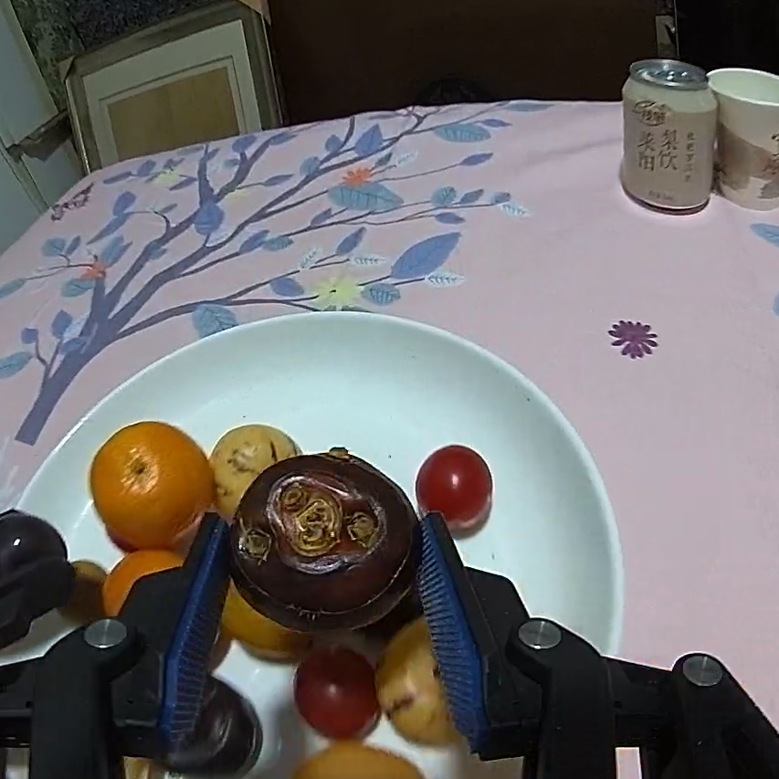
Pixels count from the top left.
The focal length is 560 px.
Question: If a vertical line swept across the image from right to left, which would it hit last: the orange fruit @ 151,482 or the dark wrinkled fruit @ 323,556?
Answer: the orange fruit

Question: In the picture, is moving to the orange fruit @ 151,482 from the centre a move towards or away from the left edge?
Answer: towards

Question: Would a rightward swipe starting at the red tomato @ 456,482, as seen by the camera, head toward the dark wrinkled fruit @ 323,556?
Answer: no

